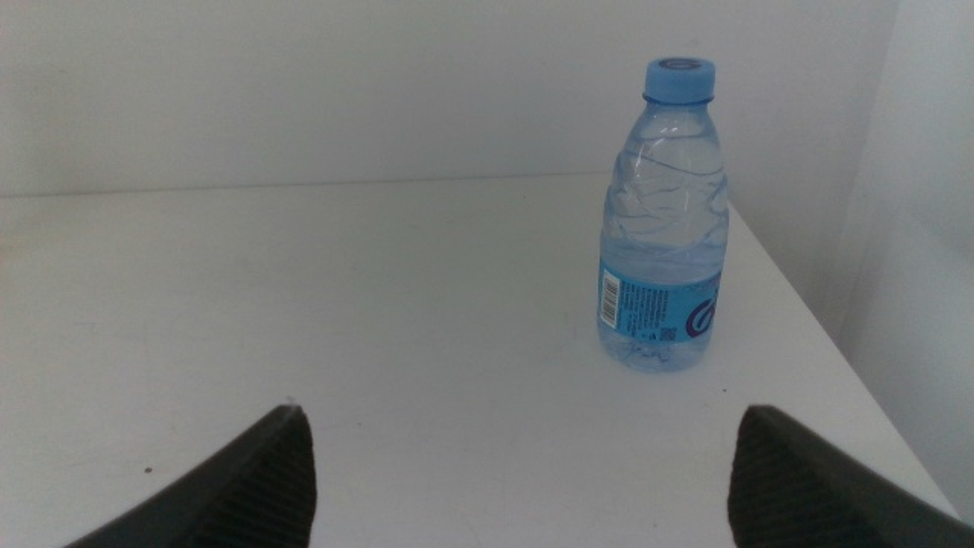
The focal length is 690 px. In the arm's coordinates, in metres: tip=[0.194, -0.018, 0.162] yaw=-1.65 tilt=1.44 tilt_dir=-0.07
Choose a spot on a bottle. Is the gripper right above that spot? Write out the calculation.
Bottle: at (664, 218)
Spot straight below the gripper: below the picture
Error right in the picture ≈ 0.080 m
Error up in the picture ≈ 0.229 m
Picture right, in the arm's axes = (cos(yaw), sin(yaw)) = (cos(-1.65), sin(-1.65)) = (-0.079, -0.997)
Picture up, in the arm's axes = (-sin(yaw), cos(yaw)) = (0.997, -0.079)
Move = error right × picture right + error up × picture up = 0.080 × (-0.079, -0.997) + 0.229 × (0.997, -0.079) = (0.222, -0.098) m
Target = tip + move = (0.194, -0.018) + (0.222, -0.098) = (0.416, -0.116) m
Distance to move = √(0.222² + (-0.098)²) = 0.243 m
Lined up (within 0.02 m)? 0.243 ≥ 0.02, so no
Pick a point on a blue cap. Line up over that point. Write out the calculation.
Blue cap: at (677, 75)
Spot straight below the gripper: below the picture
Error right in the picture ≈ 0.079 m
Error up in the picture ≈ 0.227 m
Picture right, in the arm's axes = (cos(yaw), sin(yaw)) = (cos(-1.65), sin(-1.65)) = (-0.079, -0.997)
Picture up, in the arm's axes = (-sin(yaw), cos(yaw)) = (0.997, -0.079)
Move = error right × picture right + error up × picture up = 0.079 × (-0.079, -0.997) + 0.227 × (0.997, -0.079) = (0.220, -0.097) m
Target = tip + move = (0.194, -0.018) + (0.220, -0.097) = (0.414, -0.115) m
Distance to move = √(0.220² + (-0.097)²) = 0.240 m
Already lined up (within 0.02 m)? 0.240 ≥ 0.02, so no
